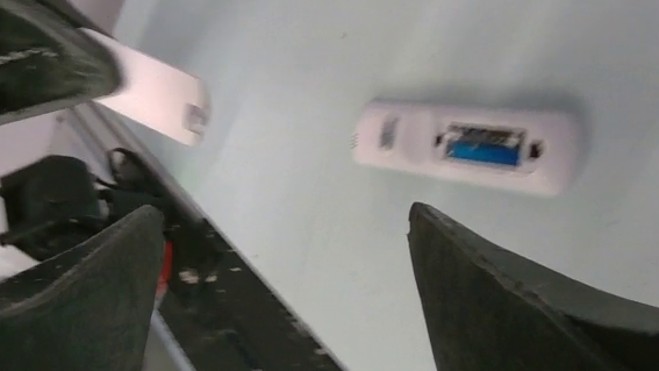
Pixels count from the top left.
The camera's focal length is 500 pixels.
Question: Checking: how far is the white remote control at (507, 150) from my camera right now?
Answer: Close to 27.9 cm.

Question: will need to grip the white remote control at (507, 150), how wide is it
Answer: About 4.5 cm across.

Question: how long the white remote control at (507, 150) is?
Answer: About 13.7 cm.

